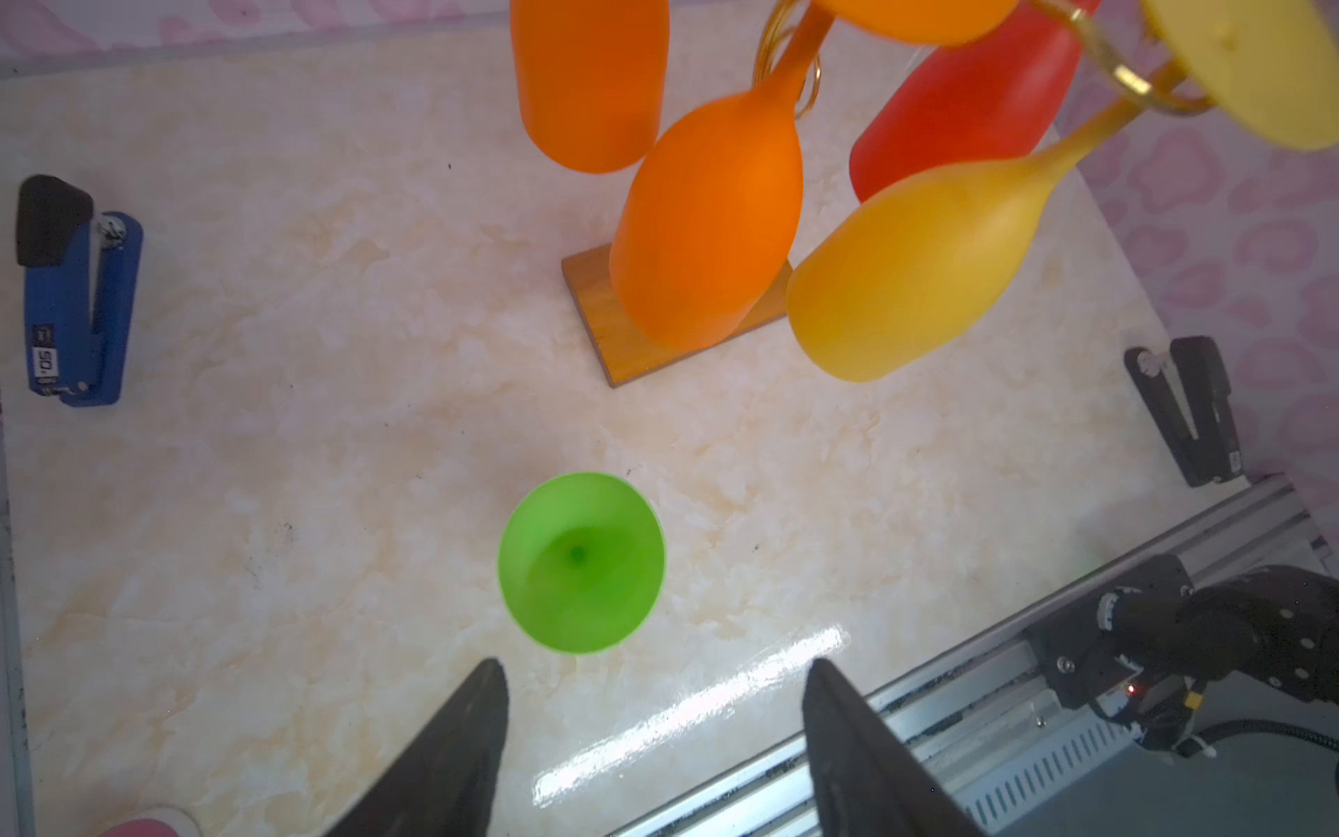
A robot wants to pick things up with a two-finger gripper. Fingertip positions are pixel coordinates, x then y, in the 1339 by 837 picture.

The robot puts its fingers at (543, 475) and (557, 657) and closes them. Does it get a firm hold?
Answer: Yes

